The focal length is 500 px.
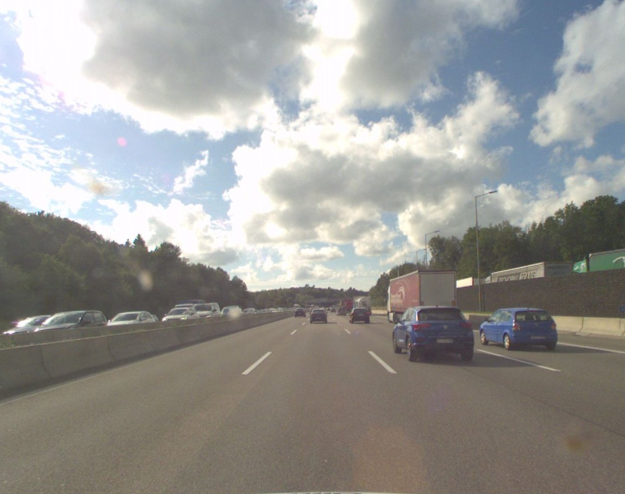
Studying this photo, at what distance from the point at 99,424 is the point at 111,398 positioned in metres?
2.04

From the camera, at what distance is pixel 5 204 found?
77.4m

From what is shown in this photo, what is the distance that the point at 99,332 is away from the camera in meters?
16.6

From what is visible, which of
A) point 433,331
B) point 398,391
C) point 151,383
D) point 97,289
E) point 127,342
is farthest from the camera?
point 97,289

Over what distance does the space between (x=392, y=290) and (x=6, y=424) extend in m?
41.3

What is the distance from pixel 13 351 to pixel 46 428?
4.46 m

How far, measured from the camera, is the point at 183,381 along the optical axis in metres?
10.3

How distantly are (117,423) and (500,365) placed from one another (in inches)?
355

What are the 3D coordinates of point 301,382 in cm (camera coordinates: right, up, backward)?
(-24, -277, -995)

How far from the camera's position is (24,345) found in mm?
11778

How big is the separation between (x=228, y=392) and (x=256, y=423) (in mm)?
2565

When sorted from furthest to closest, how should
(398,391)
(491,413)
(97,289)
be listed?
1. (97,289)
2. (398,391)
3. (491,413)

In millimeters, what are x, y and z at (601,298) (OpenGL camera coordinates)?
(17282, -3094, -29474)

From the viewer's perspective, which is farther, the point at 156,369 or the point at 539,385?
the point at 156,369

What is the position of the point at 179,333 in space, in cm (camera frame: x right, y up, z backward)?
(-585, -381, -2144)

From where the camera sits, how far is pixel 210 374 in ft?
37.3

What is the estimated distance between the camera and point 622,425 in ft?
19.1

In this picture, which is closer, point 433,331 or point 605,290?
point 433,331

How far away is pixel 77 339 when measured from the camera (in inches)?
556

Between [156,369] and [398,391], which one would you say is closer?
[398,391]

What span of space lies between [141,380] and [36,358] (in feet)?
7.75

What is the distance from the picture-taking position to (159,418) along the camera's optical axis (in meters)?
6.77

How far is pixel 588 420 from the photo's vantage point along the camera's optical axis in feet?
20.2
